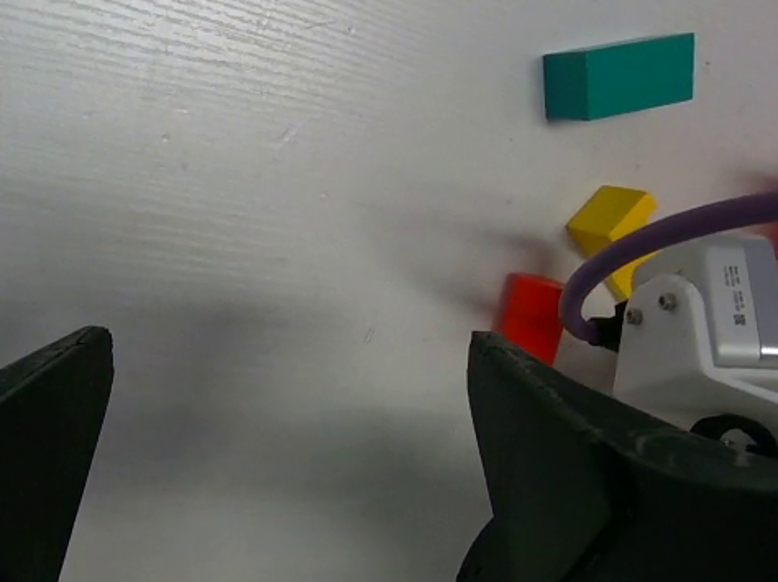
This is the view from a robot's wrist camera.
How broad is the teal block located at column 593, row 84?
A: 0.025 m B: 0.098 m C: 0.012 m D: 0.049 m
-> A
Looking at this picture, how long is the teal block located at column 593, row 84?
A: 0.010 m B: 0.031 m C: 0.055 m D: 0.018 m
-> C
Which one is closer to the lens, the teal block located at column 593, row 84 or the red block located at column 527, row 322, in this image?
A: the red block B: the teal block
-> B
